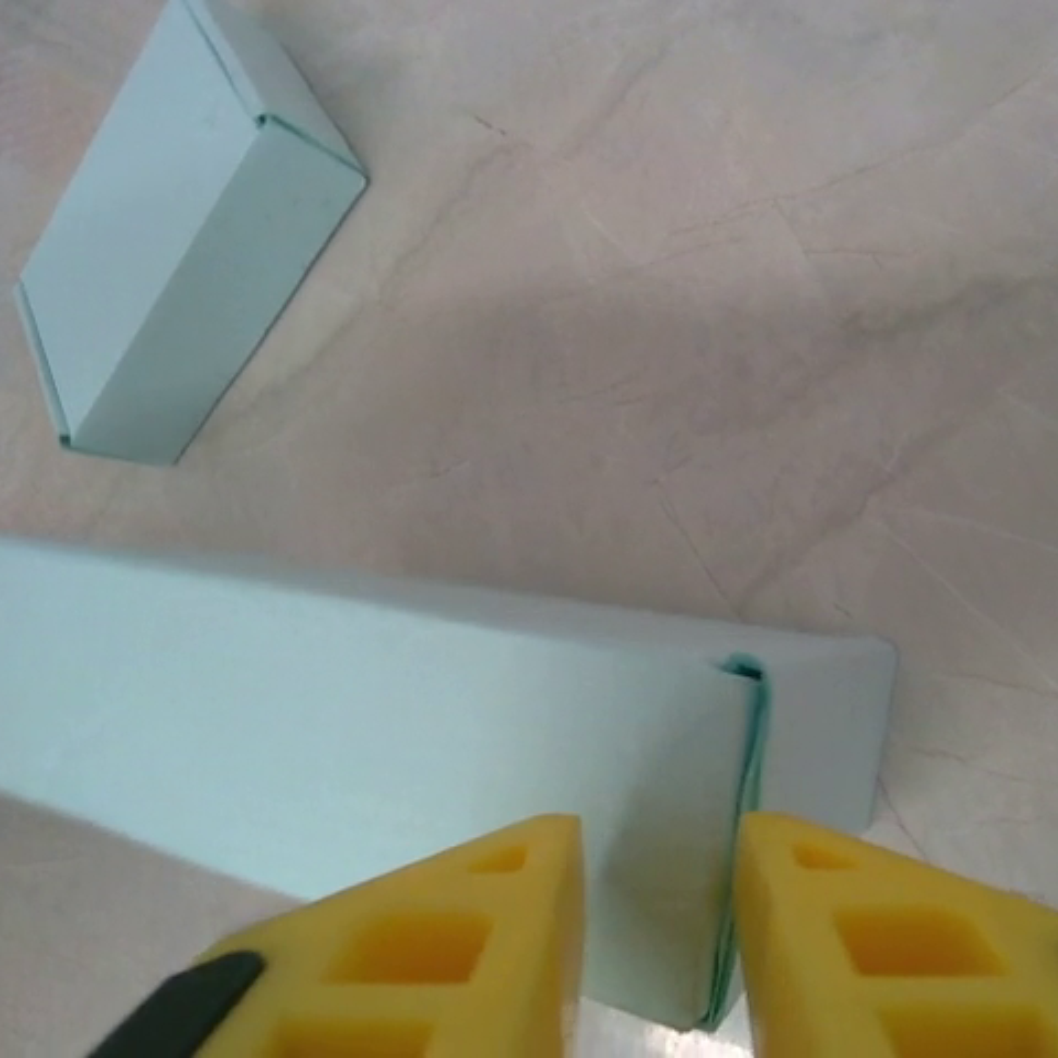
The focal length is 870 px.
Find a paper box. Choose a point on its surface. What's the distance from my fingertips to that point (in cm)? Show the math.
Where the fingertips would meet: pixel (660, 858), depth ≈ 9.3 cm
Paper box: pixel (212, 186), depth ≈ 28.8 cm
Forward = object depth - fingertip depth = 28.8 - 9.3 = 19.5 cm
Right of the fingertips ≈ -14.7 cm
Down from the fingertips ≈ -15.1 cm
Distance = √(forward² + right² + down²) = √(19.5² + (-14.7)² + (-15.1)²) = 28.7 cm
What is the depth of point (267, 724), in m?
0.135
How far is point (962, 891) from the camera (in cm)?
7.1
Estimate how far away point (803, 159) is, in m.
0.213
